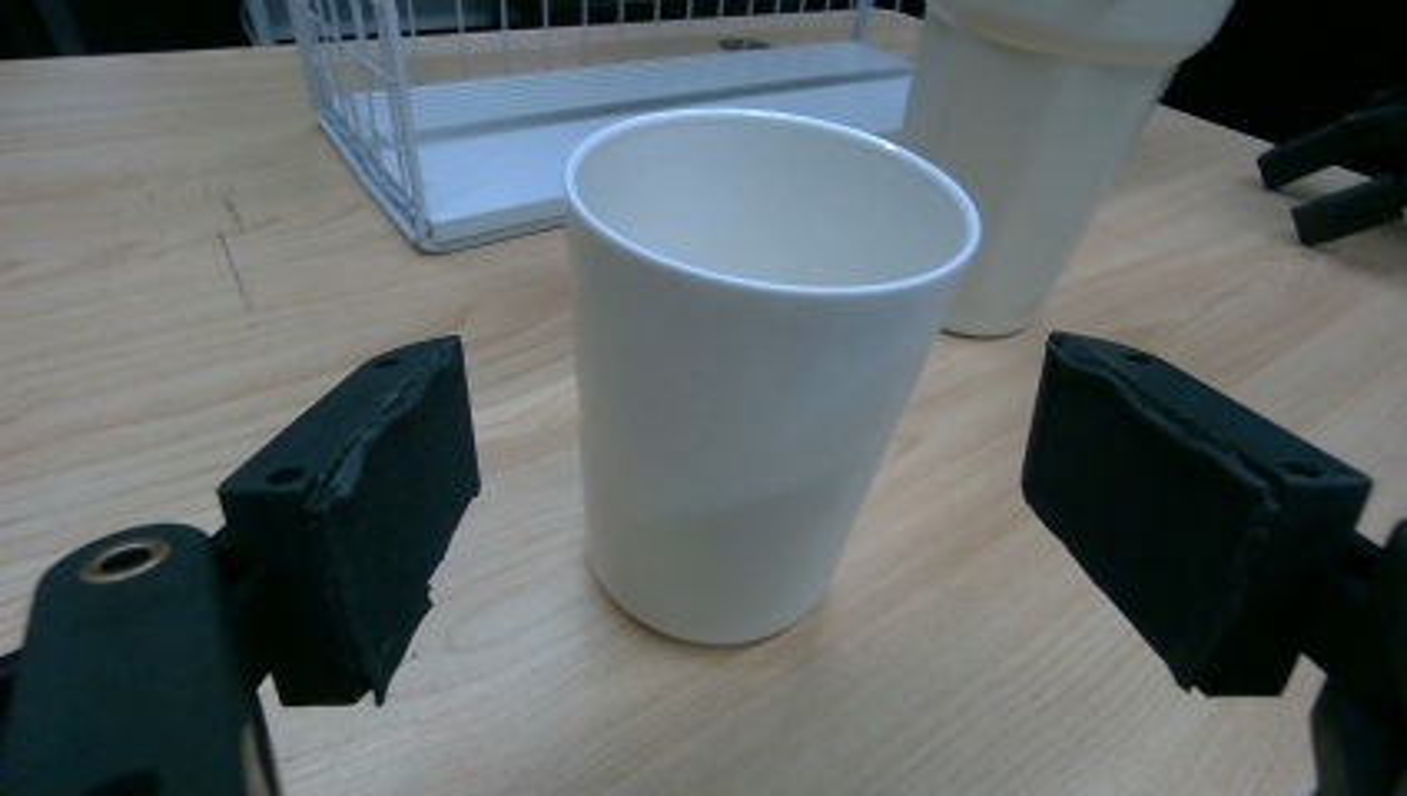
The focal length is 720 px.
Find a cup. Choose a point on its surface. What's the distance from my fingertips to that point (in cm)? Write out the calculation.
Where the fingertips would meet: pixel (735, 367), depth ≈ 10.8 cm
Cup: pixel (774, 237), depth ≈ 16.7 cm
Ahead = object depth - fingertip depth = 16.7 - 10.8 = 5.9 cm
Right of the fingertips ≈ 1.2 cm
Down from the fingertips ≈ -3.3 cm
Total distance = √(ahead² + right² + down²) = √(5.9² + 1.2² + (-3.3)²) = 6.9 cm
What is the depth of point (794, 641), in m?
0.178
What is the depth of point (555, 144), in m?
0.357
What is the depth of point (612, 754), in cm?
15.3
